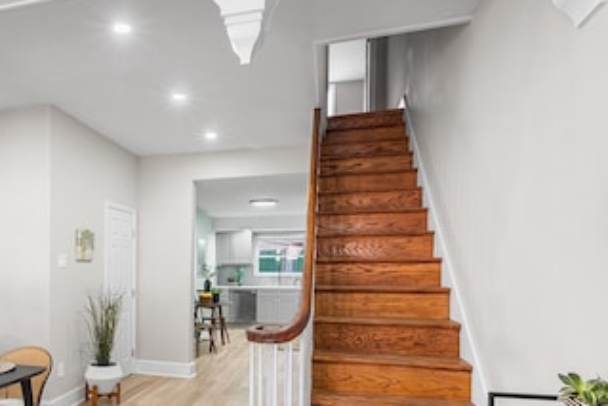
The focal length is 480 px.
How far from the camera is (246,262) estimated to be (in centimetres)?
1144

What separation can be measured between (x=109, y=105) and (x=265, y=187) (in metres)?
3.28

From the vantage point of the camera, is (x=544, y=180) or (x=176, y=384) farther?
(x=176, y=384)

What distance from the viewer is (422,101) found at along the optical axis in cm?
435

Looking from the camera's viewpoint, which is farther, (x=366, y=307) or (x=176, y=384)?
(x=176, y=384)

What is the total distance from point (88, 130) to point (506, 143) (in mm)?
3804

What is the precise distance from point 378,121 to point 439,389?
3.00m

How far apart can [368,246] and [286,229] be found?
7.50 m

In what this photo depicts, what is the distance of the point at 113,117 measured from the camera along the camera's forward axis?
4420 mm

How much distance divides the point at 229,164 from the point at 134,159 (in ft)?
3.94

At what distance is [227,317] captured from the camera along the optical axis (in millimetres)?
10579

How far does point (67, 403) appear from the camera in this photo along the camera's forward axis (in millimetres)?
3861

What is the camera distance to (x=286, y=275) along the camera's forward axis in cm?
1141

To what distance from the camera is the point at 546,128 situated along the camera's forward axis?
2154mm

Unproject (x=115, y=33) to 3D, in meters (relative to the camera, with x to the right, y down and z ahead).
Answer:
(-1.17, -1.03, 2.89)

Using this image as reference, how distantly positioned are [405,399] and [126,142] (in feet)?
13.3

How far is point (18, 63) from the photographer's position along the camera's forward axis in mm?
3136

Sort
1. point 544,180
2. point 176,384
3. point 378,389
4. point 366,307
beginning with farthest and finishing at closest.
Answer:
1. point 176,384
2. point 366,307
3. point 378,389
4. point 544,180

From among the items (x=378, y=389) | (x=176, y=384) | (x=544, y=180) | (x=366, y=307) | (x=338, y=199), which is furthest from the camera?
(x=176, y=384)

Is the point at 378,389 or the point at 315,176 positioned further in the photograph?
the point at 315,176

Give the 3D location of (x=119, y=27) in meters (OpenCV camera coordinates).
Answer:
(-1.12, -1.03, 2.83)

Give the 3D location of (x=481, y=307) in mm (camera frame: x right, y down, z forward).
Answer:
(875, 572, 2720)

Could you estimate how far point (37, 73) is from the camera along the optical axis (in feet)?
10.9
